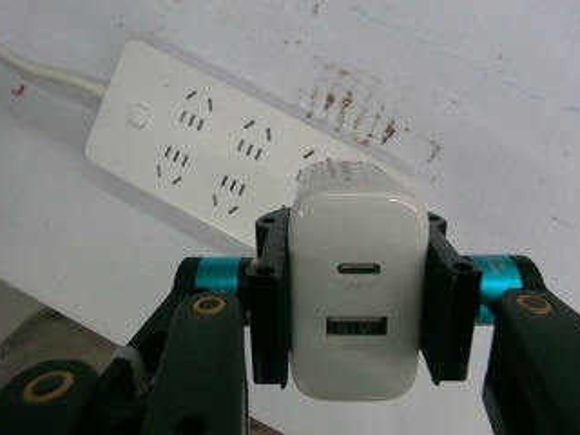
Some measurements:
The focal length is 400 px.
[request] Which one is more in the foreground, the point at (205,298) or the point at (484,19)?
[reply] The point at (205,298).
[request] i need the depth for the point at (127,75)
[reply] 10.1 inches.
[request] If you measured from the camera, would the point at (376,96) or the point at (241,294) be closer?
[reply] The point at (241,294).
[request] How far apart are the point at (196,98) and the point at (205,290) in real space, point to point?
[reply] 7.6 inches.
